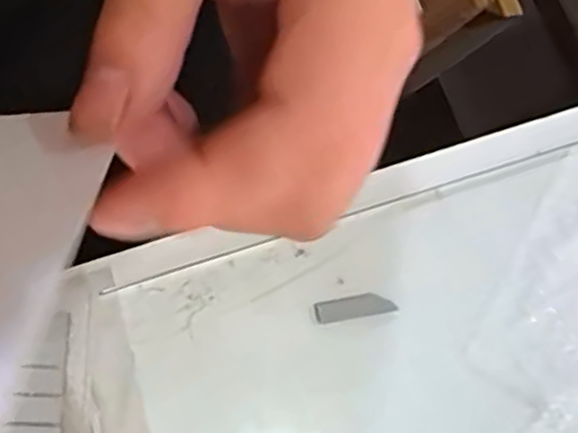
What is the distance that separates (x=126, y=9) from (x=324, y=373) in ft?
0.517

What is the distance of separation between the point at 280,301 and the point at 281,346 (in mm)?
16

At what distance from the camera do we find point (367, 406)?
0.838ft

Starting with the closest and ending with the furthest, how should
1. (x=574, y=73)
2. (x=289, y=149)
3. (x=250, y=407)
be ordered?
(x=289, y=149)
(x=250, y=407)
(x=574, y=73)

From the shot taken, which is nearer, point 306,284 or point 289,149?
point 289,149

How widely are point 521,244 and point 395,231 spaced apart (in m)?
0.045

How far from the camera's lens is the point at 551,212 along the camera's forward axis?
273 millimetres

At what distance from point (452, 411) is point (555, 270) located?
63 mm

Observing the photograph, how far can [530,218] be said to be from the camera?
0.895 feet

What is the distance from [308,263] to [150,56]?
133mm

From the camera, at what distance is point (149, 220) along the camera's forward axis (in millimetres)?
130

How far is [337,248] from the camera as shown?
260 mm

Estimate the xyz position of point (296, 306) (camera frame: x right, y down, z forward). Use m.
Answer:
(0.001, 0.032, 0.255)

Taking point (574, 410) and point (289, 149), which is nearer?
point (289, 149)

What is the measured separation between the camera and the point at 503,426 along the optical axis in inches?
10.14

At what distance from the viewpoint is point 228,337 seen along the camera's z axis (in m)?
0.249

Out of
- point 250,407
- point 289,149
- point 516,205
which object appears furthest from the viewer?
point 516,205

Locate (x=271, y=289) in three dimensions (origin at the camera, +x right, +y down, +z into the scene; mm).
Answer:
(-8, 26, 255)

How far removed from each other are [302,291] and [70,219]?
0.140 metres

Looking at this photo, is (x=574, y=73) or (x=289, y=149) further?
(x=574, y=73)

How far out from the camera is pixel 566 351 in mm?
261

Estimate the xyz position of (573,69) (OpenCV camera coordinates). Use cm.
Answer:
(26.4, -14.3, 70.3)

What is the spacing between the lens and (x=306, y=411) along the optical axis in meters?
0.252
